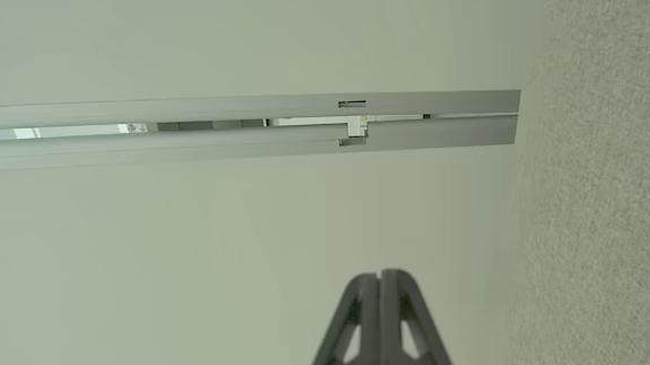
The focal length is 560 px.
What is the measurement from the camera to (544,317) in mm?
341

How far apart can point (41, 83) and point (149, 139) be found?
143mm

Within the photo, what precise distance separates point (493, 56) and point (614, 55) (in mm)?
461

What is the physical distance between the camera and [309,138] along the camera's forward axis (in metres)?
0.725

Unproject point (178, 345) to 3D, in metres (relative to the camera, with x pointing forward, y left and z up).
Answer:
(0.863, 0.223, -0.250)

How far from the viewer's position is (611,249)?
25.5 centimetres

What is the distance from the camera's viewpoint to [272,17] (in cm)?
67.9

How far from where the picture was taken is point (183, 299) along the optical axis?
82.6 cm

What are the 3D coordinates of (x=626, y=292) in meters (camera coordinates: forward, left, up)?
(0.239, -0.135, -0.049)

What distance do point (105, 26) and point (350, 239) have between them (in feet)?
1.321

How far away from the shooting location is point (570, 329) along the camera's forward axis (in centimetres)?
29.9

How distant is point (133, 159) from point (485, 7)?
459mm

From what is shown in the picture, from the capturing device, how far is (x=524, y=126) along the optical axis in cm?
40.5

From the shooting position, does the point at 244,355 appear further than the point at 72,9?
Yes

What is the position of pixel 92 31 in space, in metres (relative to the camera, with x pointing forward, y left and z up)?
(0.682, 0.263, 0.171)

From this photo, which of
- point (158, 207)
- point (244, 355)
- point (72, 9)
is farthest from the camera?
point (244, 355)

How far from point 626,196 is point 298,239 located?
0.582m

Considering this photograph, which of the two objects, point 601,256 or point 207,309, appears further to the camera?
point 207,309

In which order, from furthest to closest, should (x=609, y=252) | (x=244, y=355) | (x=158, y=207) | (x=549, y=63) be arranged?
(x=244, y=355)
(x=158, y=207)
(x=549, y=63)
(x=609, y=252)

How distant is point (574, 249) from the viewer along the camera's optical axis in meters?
0.295

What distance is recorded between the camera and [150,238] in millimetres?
779

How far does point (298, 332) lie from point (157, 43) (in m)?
0.457
